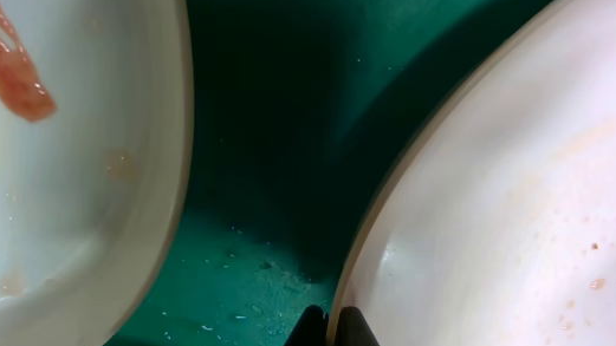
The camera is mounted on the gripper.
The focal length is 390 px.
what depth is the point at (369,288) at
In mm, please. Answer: Roughly 98 millimetres
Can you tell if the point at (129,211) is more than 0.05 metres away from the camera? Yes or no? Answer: Yes
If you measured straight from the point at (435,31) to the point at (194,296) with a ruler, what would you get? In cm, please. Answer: Roughly 9 centimetres
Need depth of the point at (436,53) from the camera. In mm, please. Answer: Roughly 81 millimetres
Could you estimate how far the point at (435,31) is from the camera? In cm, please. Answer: Roughly 8 centimetres
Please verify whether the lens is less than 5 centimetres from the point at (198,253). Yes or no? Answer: No
